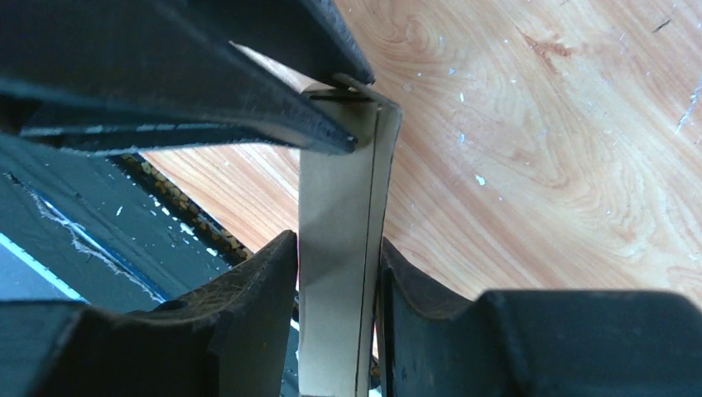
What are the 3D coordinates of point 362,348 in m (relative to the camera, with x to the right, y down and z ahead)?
(0.006, 0.061, 0.141)

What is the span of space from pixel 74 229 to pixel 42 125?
23.6 cm

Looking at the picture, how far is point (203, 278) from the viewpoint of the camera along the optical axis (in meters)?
0.26

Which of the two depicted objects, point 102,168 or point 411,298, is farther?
point 102,168

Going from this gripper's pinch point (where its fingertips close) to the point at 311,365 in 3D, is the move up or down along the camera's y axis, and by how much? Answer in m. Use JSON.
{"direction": "down", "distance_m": 0.053}

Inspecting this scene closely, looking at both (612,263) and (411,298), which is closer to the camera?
(411,298)

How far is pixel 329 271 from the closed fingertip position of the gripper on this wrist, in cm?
2.0

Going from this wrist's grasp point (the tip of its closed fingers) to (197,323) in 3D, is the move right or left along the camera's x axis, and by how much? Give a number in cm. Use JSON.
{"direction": "left", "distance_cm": 1.7}

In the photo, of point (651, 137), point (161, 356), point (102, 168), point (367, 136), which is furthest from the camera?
point (102, 168)

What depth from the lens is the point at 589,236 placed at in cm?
19.7

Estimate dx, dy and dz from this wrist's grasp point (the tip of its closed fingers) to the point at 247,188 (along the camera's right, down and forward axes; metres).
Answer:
(-0.057, -0.023, 0.074)

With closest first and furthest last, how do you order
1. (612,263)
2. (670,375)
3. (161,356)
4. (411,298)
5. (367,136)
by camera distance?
(670,375)
(161,356)
(411,298)
(367,136)
(612,263)

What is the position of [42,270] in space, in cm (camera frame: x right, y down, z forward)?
(-23.9, 5.8, 27.5)

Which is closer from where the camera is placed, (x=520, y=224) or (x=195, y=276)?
(x=520, y=224)

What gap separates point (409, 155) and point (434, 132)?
18 mm

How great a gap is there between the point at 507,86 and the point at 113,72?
7.01 inches

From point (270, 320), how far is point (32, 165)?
0.25m

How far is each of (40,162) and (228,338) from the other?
0.26 metres

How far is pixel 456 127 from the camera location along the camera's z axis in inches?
7.45

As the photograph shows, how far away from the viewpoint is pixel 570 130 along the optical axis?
0.18 m

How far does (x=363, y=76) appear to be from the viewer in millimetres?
107

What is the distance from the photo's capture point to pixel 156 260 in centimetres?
25.6

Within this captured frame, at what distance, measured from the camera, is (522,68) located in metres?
0.17

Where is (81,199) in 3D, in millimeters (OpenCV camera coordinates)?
(-187, 2, 248)

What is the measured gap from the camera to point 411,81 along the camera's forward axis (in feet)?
0.61

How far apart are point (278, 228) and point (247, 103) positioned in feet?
0.56

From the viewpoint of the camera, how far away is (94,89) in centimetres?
4.2
